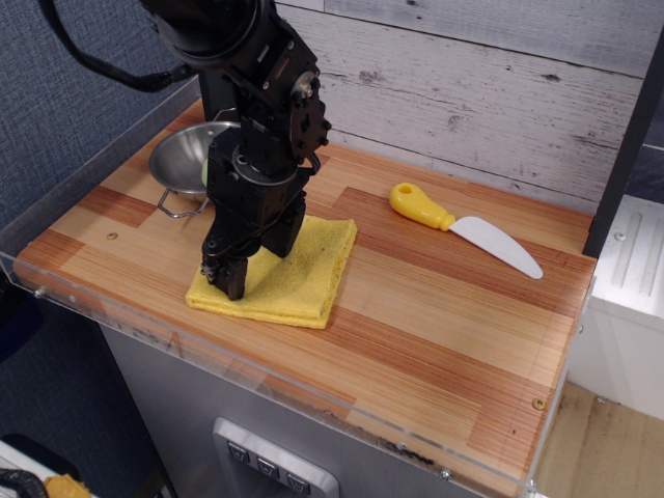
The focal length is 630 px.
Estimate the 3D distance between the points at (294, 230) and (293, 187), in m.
0.034
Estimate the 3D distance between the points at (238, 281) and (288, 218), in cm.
6.3
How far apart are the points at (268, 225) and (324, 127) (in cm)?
7.8
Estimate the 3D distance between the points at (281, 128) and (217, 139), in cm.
5.8
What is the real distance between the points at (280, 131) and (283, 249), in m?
0.140
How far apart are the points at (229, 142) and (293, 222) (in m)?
0.082
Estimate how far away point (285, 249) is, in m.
0.472
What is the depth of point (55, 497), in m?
0.255
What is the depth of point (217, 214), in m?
0.409
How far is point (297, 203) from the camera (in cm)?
44.7
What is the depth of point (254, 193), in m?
0.388
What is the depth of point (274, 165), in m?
0.368
